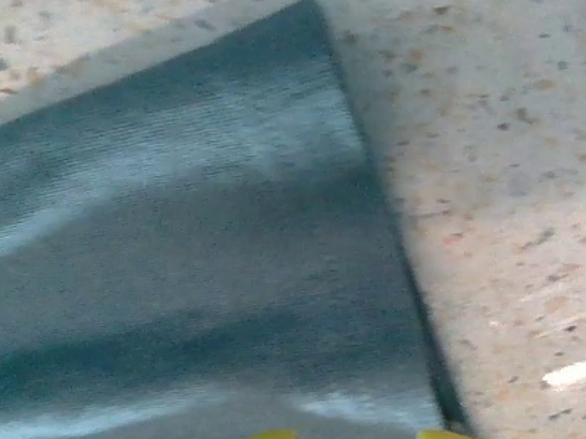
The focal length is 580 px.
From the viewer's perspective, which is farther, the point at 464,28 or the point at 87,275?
the point at 87,275

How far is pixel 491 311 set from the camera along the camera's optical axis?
0.426 ft

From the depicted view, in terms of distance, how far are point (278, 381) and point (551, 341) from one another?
0.215 ft

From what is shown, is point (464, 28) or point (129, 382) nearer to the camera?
point (464, 28)

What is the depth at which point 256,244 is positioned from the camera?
0.135 m

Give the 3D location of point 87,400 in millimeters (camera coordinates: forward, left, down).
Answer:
(145, 51, 45)

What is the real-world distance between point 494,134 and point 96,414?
0.116 m

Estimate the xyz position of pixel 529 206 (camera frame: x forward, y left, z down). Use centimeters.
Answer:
(12.3, -5.2, -0.3)

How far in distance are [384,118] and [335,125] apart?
1.1 centimetres

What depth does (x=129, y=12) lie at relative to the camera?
0.414 ft

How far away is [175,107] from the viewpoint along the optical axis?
0.127 meters

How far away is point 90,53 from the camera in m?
0.130

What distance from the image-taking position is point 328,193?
0.420ft

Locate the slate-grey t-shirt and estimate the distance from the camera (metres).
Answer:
(141, 253), 0.140 metres

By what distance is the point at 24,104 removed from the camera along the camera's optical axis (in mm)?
135

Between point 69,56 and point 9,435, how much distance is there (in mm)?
96

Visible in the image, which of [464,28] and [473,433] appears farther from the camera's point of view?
[473,433]

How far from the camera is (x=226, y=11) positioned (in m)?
0.123
